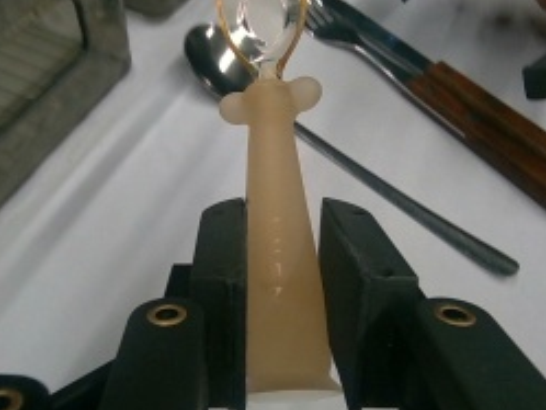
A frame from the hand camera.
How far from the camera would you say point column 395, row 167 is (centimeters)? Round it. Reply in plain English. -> It's roughly 23 cm from the lens.
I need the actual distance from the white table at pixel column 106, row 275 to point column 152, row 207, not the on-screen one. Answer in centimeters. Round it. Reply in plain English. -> My estimate is 3 cm.
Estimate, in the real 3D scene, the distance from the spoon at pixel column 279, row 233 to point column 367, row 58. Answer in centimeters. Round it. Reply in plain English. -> Around 20 cm, point to point.
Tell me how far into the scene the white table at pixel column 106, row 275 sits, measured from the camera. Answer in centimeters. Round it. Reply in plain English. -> Depth: 18 cm.
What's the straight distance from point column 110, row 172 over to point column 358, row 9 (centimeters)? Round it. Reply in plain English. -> ~18 cm
